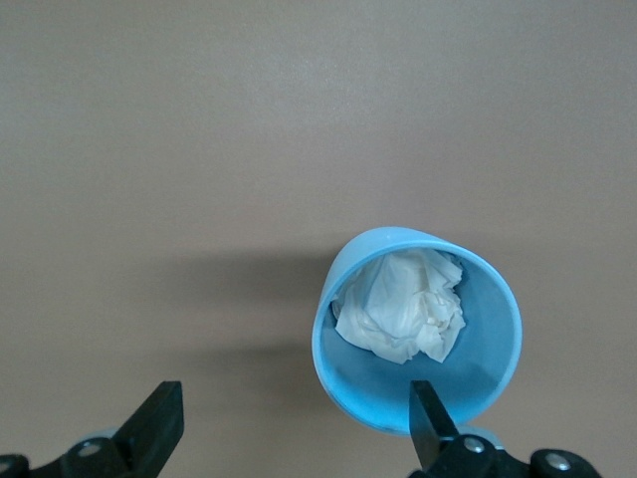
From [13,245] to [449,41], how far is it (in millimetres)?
297

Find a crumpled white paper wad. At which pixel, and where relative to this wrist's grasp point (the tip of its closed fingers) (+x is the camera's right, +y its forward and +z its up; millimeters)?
(403, 304), offset (50, 22, 33)

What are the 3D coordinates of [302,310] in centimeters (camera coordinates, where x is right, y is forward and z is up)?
(-1.3, 25.0, -4.3)

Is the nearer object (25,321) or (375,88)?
(375,88)

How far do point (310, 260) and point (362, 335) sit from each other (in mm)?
67

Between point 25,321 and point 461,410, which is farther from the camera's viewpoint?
point 25,321

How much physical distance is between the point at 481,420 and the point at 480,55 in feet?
0.77

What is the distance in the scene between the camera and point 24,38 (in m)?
0.22

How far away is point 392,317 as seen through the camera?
0.19 metres

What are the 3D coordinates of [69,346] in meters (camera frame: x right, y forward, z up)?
(-0.171, 0.259, -0.069)

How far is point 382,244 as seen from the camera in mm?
164

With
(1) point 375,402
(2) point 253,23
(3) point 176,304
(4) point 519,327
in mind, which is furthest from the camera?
(3) point 176,304

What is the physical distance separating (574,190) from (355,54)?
155 mm

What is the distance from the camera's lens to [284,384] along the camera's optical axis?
0.26 metres

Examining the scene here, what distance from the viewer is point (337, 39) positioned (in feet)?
0.72

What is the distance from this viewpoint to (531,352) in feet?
0.83

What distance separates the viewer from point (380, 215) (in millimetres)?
237

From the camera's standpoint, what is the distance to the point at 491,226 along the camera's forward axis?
0.24 m
